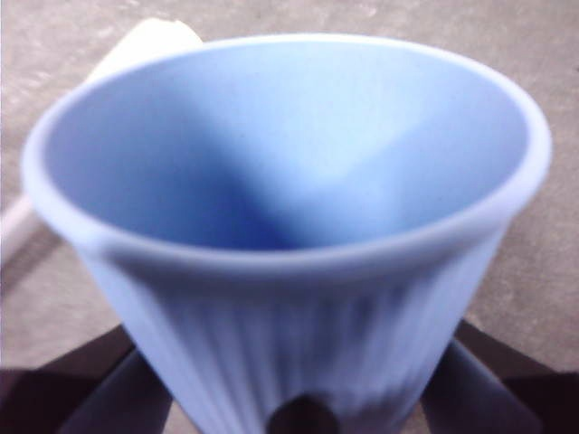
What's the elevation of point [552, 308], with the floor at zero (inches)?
It's 0 in up.

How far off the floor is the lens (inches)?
The camera is at 7 in.

